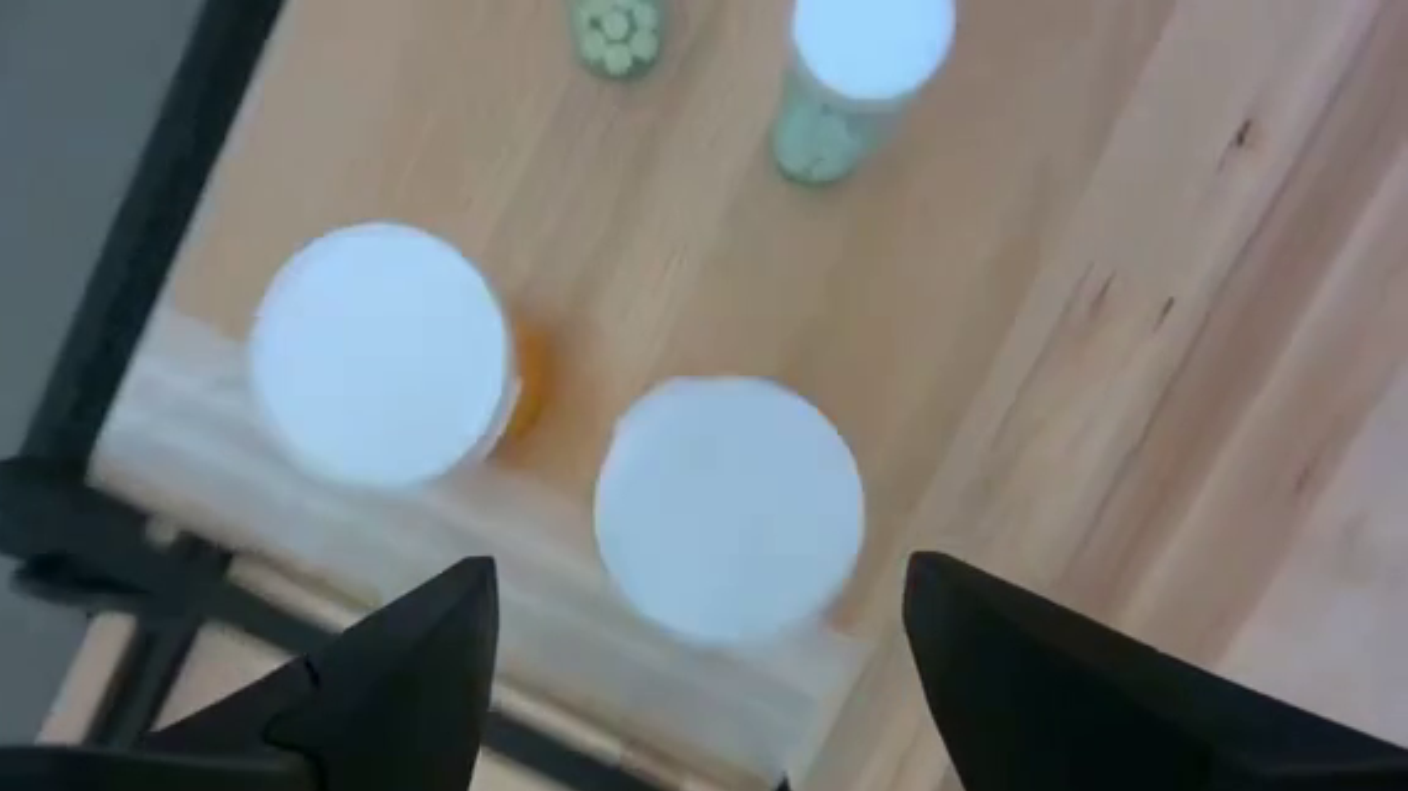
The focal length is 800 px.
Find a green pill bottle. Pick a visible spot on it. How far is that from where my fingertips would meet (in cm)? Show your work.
Where the fingertips would meet: pixel (702, 592), depth ≈ 11.0 cm
Green pill bottle: pixel (633, 45), depth ≈ 18.5 cm
Forward = object depth - fingertip depth = 18.5 - 11.0 = 7.5 cm
Right of the fingertips ≈ -0.9 cm
Down from the fingertips ≈ -11.3 cm
Total distance = √(forward² + right² + down²) = √(7.5² + (-0.9)² + (-11.3)²) = 13.6 cm
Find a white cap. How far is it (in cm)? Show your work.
Position in the image: (727, 510)
Edge pixels: (729, 379), (729, 641)
Size in pixels = 641 - 379 = 262 px
Real size ≈ 3.8 cm
Distance = focal length × real size / size in pixels = 800 × 3.8 / 262 = 11.6 cm
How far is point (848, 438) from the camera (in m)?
0.194
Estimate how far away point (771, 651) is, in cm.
19.8
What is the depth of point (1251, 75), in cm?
32.2
